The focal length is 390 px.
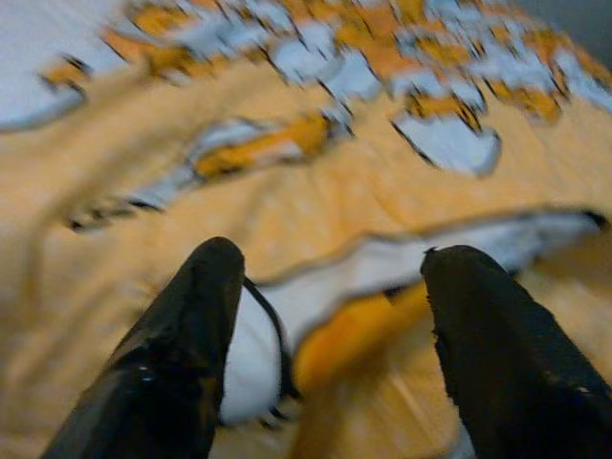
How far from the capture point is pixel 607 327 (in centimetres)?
30.5

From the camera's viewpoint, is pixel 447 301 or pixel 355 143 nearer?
pixel 447 301

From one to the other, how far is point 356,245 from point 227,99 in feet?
0.793

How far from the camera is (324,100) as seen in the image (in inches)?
17.92

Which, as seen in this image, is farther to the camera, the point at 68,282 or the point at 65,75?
the point at 65,75

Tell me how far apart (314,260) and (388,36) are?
1.776 feet

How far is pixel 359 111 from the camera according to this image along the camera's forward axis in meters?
0.450

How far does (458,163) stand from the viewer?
0.403m

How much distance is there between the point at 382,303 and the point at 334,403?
9.6 cm

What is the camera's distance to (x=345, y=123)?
1.356 ft

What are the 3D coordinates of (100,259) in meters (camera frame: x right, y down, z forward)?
(-0.135, 0.021, 0.254)

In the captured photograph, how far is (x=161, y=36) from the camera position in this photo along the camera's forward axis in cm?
49.7

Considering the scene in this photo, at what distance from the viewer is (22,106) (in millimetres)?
357

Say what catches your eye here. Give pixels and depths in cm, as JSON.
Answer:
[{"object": "cloth", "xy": [325, 200], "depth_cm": 29.8}]

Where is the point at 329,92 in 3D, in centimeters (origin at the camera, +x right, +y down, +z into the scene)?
(2.9, -16.5, 47.2)

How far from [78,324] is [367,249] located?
0.643ft

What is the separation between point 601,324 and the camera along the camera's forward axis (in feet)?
0.998

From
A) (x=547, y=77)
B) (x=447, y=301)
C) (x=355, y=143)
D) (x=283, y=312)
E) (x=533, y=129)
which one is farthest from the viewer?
(x=547, y=77)
